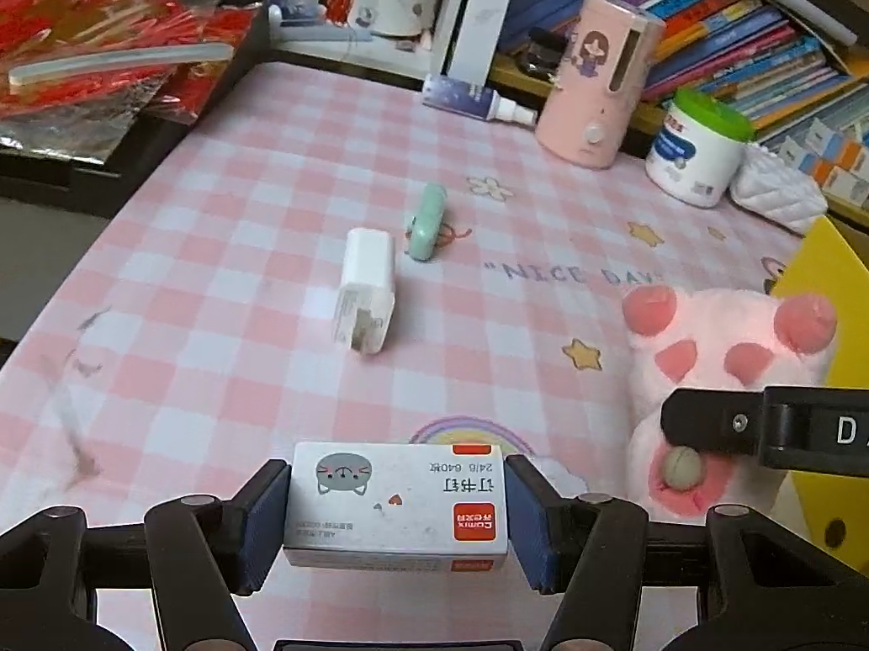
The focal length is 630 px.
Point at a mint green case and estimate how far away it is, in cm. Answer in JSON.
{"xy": [426, 223], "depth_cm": 39.5}
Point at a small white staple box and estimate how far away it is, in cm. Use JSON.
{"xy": [397, 509], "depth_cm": 13.4}
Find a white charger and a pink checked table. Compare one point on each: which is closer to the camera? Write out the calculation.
White charger: pixel (366, 290), depth ~ 30.2 cm
Pink checked table: pixel (248, 278), depth ~ 35.0 cm
Comparison: 30.2 < 35.0
Closer to the camera: white charger
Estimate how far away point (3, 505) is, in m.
0.210
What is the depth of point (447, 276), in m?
0.397
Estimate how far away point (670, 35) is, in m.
0.649
